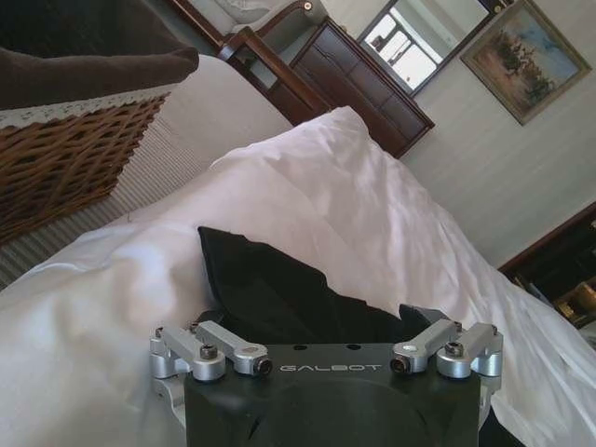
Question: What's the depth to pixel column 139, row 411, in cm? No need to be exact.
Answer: 13 centimetres from the camera.

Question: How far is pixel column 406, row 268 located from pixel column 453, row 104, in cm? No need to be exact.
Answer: That's roughly 306 centimetres.

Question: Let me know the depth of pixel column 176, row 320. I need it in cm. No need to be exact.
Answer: Looks like 17 centimetres.

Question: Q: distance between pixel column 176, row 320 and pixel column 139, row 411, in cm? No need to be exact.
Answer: Just about 4 centimetres.

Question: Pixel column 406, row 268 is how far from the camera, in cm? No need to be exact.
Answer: Maybe 59 centimetres.

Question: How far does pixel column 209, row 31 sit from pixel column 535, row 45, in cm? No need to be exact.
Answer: It comes to 254 centimetres.

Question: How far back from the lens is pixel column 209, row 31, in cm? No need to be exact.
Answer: Approximately 262 centimetres.

